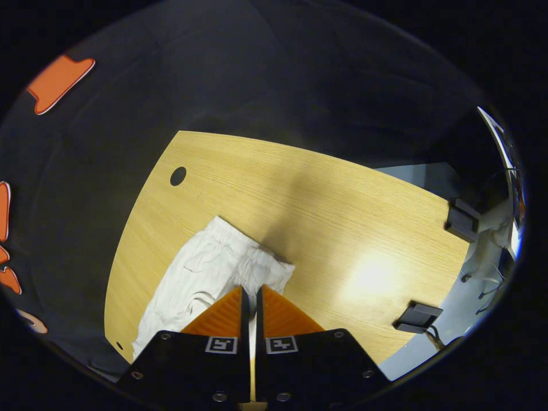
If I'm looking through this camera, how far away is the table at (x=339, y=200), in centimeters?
That's 27.6 centimeters.
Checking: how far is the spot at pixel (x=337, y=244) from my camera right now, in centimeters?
25.3 centimeters from the camera.
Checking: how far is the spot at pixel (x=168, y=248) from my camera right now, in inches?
Depth: 13.3 inches.
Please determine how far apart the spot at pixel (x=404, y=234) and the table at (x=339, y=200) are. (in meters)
roughly 0.124 meters
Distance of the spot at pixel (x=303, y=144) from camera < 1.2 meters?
yes
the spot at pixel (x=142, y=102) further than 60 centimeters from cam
no
